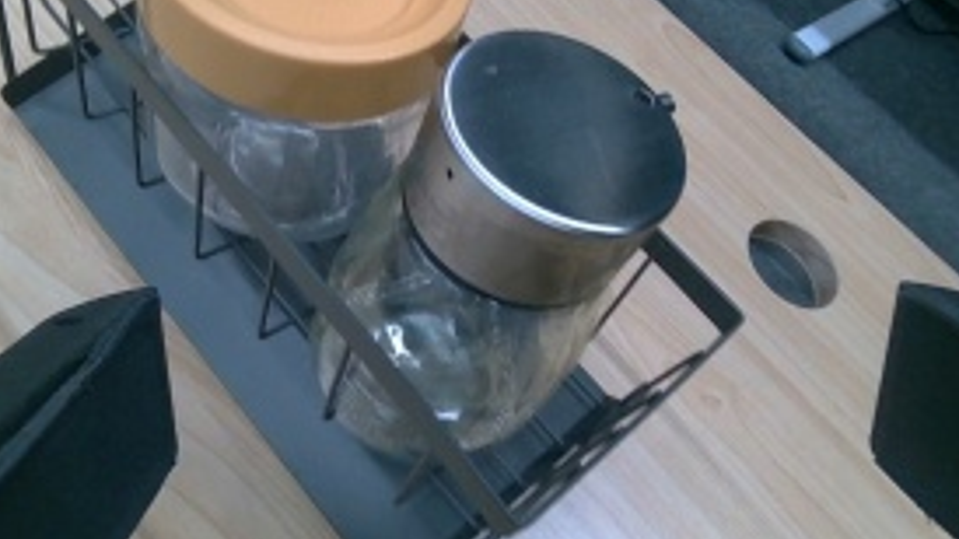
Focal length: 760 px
### Before I do anything, I need to know how wide the shiny steel lid at pixel (547, 166) is.
About 45 mm.

